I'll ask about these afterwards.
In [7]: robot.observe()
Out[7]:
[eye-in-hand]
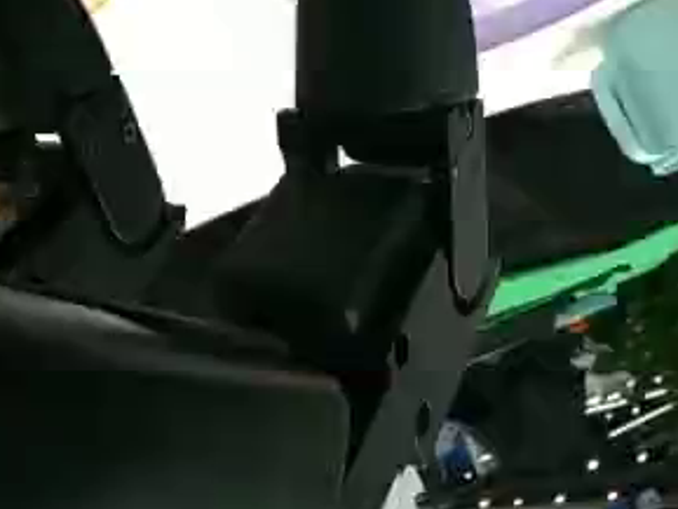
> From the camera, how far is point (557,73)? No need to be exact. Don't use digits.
six hundred two millimetres
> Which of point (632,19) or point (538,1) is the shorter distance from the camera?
point (538,1)
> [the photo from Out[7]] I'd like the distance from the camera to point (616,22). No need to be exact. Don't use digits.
five hundred twenty-eight millimetres
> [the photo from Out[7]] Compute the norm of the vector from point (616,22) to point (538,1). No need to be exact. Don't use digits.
one hundred forty-three millimetres
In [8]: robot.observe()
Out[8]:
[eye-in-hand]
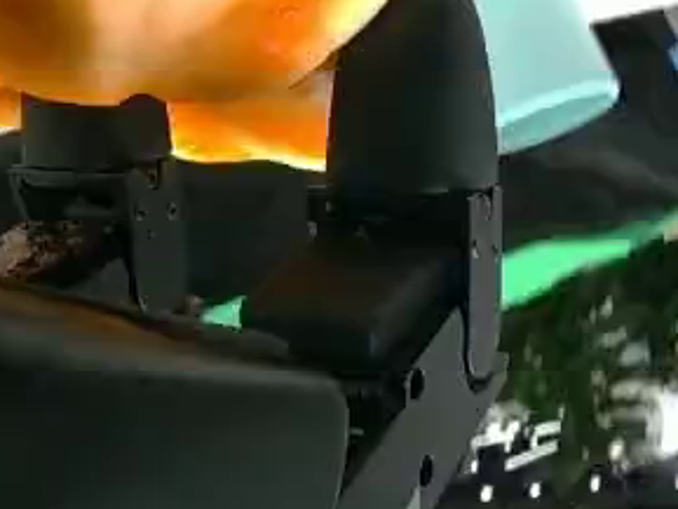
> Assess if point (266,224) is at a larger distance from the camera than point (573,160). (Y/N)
N
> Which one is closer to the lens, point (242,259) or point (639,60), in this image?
point (242,259)
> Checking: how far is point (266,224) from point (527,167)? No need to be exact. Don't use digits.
two hundred seventy-six millimetres
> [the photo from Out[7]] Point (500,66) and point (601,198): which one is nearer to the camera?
point (500,66)
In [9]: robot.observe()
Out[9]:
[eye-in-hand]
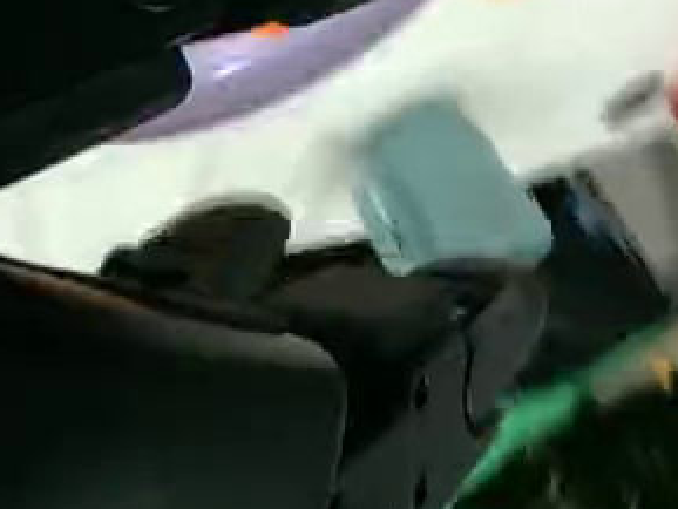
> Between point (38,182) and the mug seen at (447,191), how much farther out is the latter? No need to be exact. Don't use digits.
ninety-four millimetres
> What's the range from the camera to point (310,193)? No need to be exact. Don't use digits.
five hundred twenty-nine millimetres
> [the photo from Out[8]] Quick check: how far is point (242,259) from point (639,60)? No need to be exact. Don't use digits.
four hundred ninety-four millimetres
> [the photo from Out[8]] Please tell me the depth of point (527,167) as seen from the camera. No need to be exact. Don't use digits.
nine hundred ten millimetres
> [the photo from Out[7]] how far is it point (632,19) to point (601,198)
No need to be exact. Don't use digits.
four hundred ninety-three millimetres
